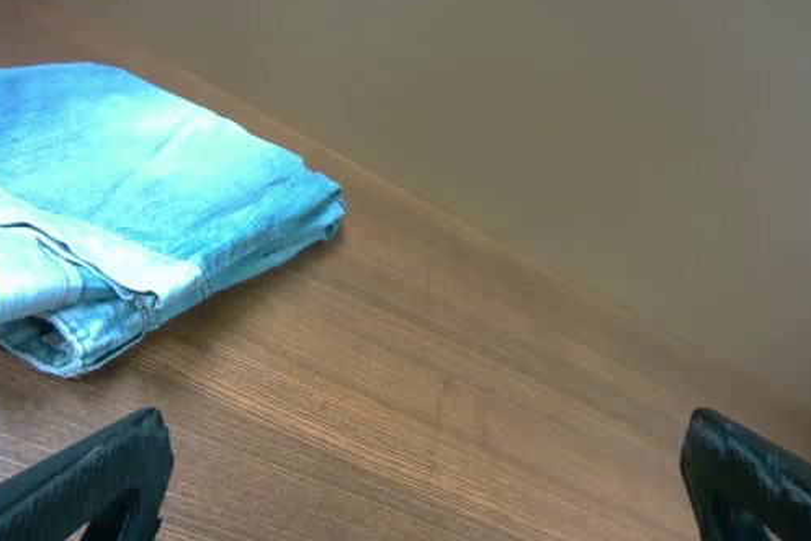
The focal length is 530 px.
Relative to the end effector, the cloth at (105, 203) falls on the left.
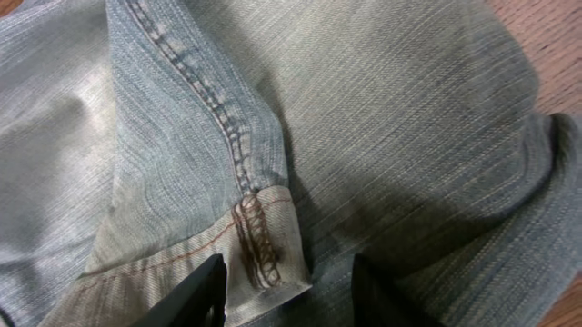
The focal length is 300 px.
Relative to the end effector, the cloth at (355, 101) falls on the right.
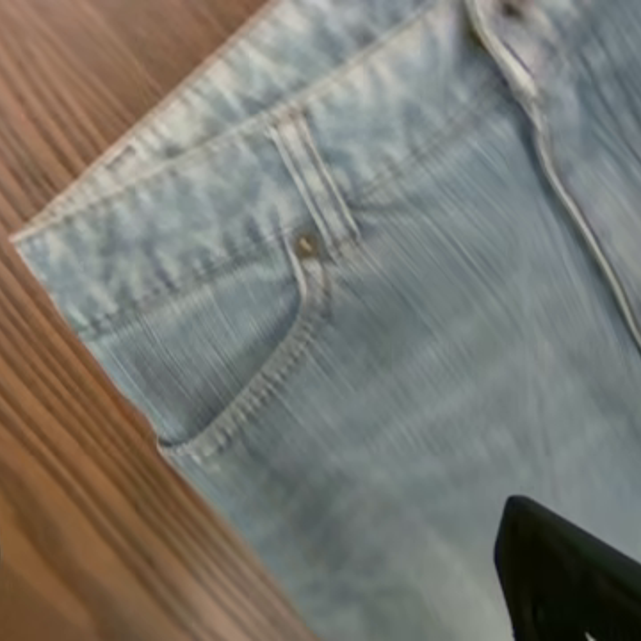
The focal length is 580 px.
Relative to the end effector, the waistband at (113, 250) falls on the left.
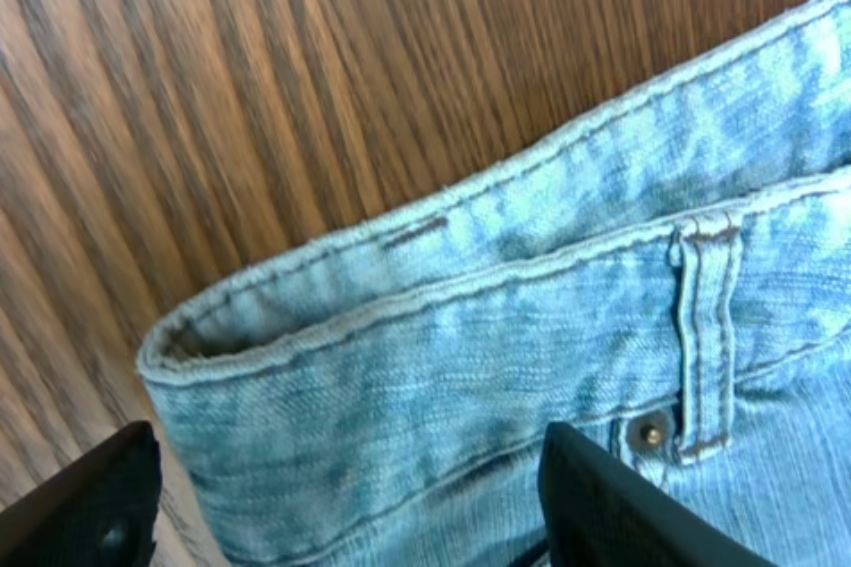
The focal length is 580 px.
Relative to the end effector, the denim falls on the right.
